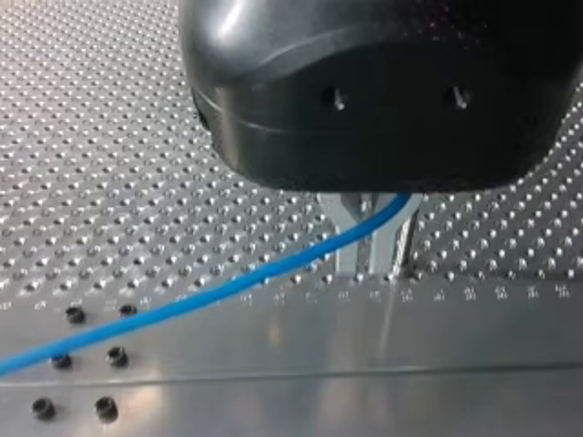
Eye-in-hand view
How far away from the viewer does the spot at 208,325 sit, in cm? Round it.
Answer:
32 cm.
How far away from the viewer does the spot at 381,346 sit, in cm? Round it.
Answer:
31 cm.
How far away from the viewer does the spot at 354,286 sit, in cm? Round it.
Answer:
35 cm.
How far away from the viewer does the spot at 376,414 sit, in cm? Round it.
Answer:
28 cm.
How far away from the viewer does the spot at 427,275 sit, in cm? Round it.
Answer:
35 cm.
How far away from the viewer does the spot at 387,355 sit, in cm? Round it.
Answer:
31 cm.
